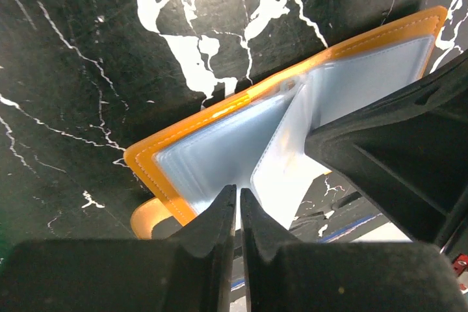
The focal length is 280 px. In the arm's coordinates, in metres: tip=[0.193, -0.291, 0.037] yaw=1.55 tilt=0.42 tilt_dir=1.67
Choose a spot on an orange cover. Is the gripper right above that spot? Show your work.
Orange cover: pixel (421, 24)
Going straight down, the gripper lands at: (225, 169)
Error right in the image ≈ 0.096 m
Error up in the image ≈ 0.070 m
Image right, in the arm's axes = (cos(yaw), sin(yaw)) = (cos(1.55), sin(1.55)) = (0.021, 1.000)
Image up, in the arm's axes = (-sin(yaw), cos(yaw)) = (-1.000, 0.021)
Move = error right × image right + error up × image up = 0.096 × (0.021, 1.000) + 0.070 × (-1.000, 0.021) = (-0.068, 0.097) m
Target = tip + move = (0.193, -0.291) + (-0.068, 0.097) = (0.125, -0.194) m
Distance to move = √((-0.068)² + 0.097²) = 0.118 m
Lined up (within 0.02 m)? 0.118 ≥ 0.02, so no
